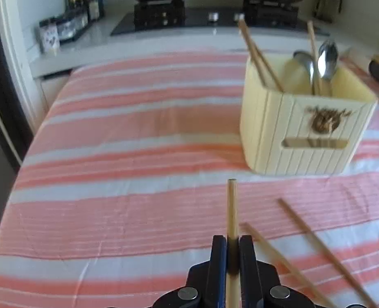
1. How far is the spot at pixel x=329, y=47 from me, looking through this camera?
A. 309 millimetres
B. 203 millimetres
A
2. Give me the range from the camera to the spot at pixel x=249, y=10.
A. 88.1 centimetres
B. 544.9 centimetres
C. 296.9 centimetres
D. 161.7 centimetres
A
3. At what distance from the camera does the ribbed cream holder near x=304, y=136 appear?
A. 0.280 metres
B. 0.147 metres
A
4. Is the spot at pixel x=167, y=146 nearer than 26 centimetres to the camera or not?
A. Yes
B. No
B
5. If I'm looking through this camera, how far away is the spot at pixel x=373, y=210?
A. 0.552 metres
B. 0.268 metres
B
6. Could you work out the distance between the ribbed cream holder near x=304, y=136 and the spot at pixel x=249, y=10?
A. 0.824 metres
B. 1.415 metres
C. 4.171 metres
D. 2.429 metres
A
